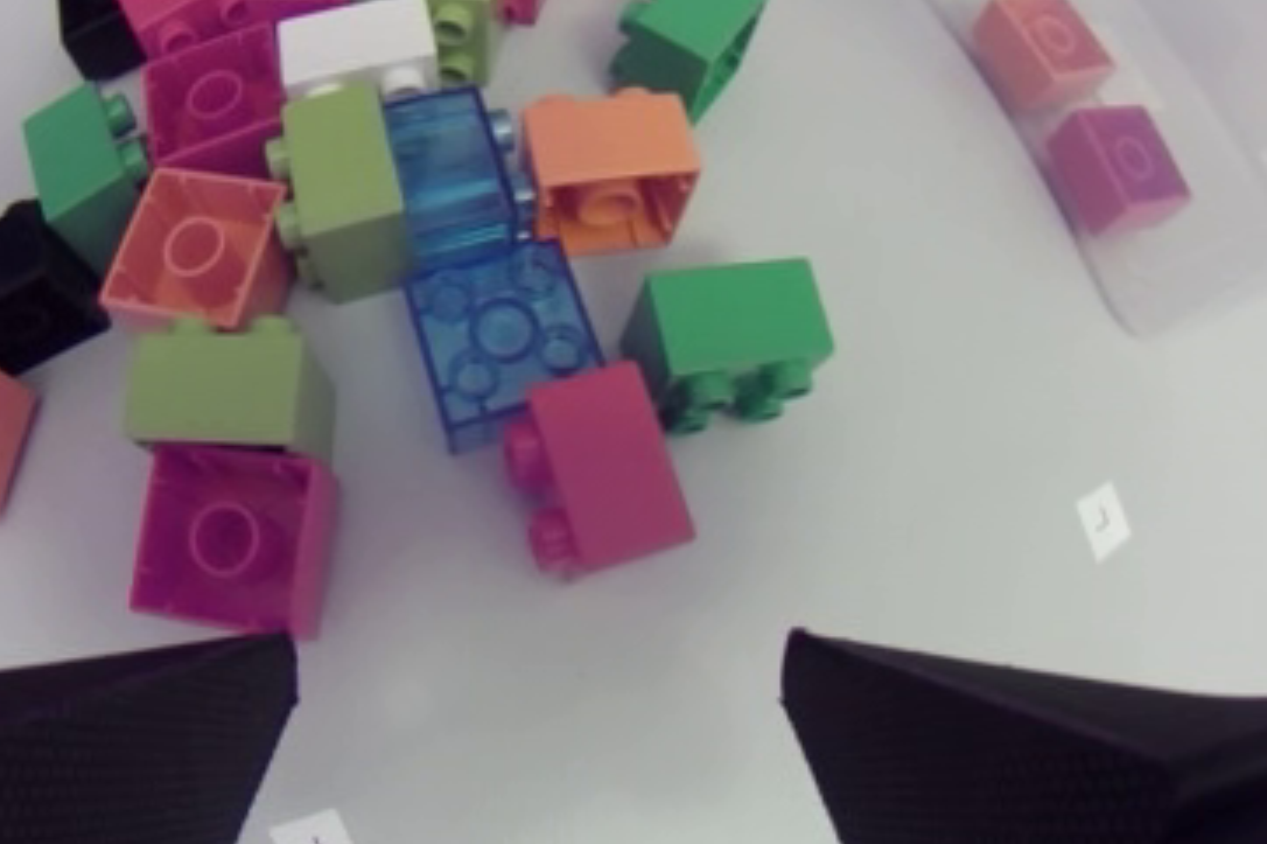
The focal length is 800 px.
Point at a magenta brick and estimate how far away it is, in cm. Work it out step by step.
Location: (607, 467)
Edge pixels: (559, 378), (620, 561)
Apparent span = sqrt((620 - 559)^2 + (561 - 378)^2) = 193 px
Physical span: about 3.1 cm
Distance = focal length * physical span / apparent span = 800 * 3.1 / 193 = 12.8 cm
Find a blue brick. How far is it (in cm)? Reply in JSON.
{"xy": [488, 313], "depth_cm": 14.4}
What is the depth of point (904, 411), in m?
0.166
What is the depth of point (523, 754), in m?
0.145
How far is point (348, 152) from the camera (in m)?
0.136
